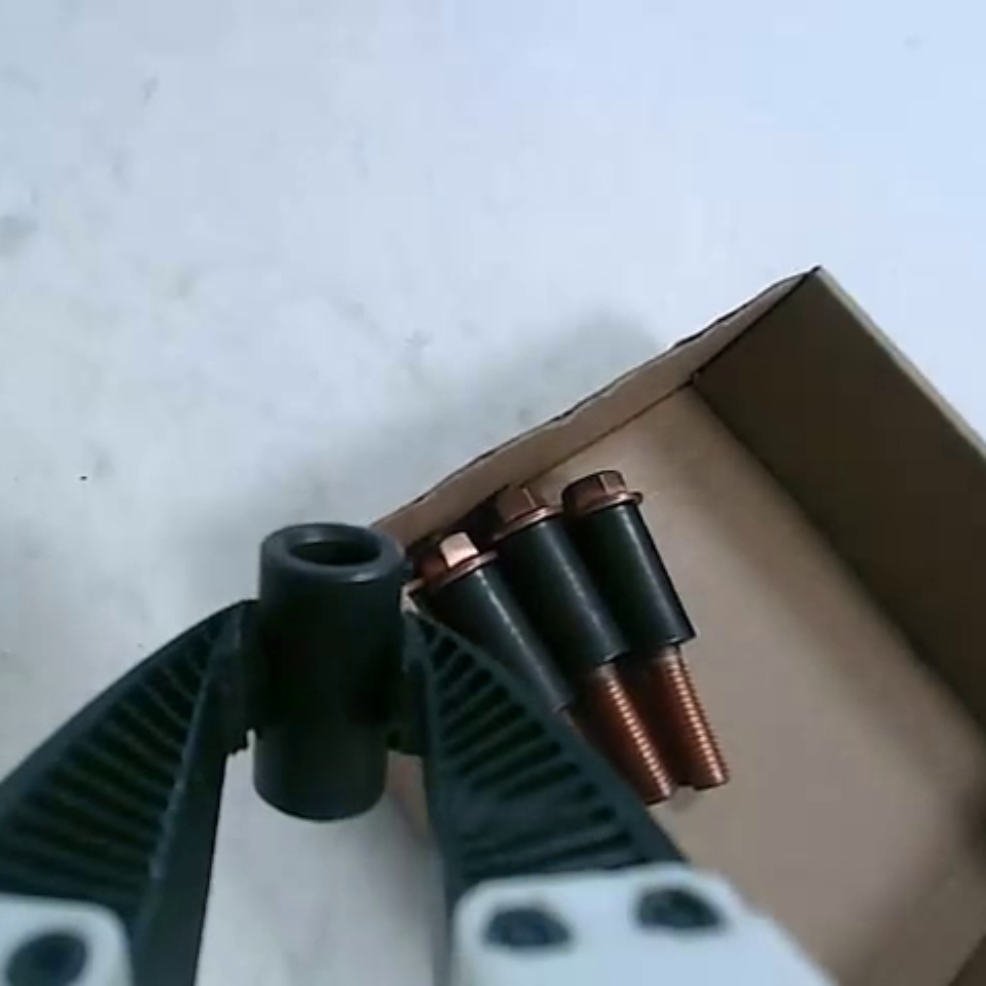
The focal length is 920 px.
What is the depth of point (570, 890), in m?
0.08
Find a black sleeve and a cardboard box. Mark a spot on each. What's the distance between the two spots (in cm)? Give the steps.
Black sleeve: at (325, 687), depth ≈ 12.4 cm
Cardboard box: at (863, 471), depth ≈ 23.8 cm
Difference across the image ≈ 13.6 cm
Depth difference = 23.8 − 12.4 = 11.4 cm
Total distance = √(difference across the image² + depth difference²) = √(13.6² + 11.4²) = 17.7 cm
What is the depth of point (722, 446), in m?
0.26
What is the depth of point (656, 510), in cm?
24.7
